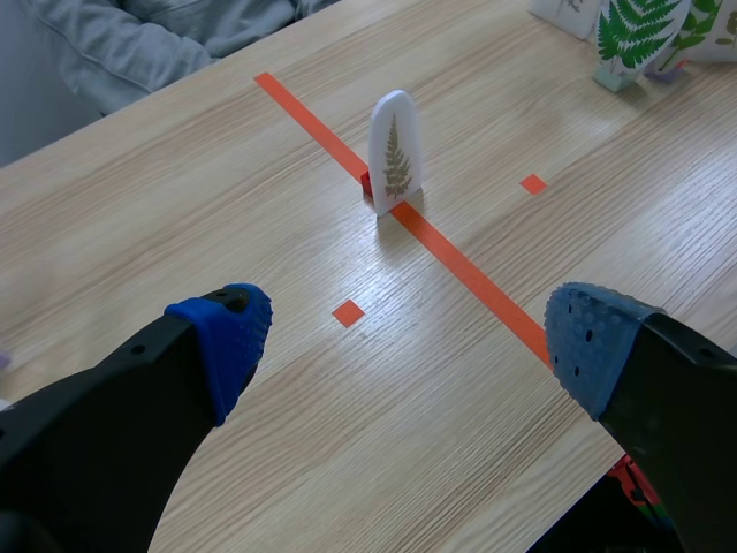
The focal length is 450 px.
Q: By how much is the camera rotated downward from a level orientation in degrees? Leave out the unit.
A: 59
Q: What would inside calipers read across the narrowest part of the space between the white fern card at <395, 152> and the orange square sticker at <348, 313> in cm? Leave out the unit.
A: 8.7
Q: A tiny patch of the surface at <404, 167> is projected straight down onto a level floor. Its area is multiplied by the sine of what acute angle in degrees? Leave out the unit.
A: 4
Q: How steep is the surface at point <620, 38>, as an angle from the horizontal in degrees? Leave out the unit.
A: 74
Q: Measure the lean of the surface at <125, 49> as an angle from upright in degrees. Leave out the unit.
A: 49
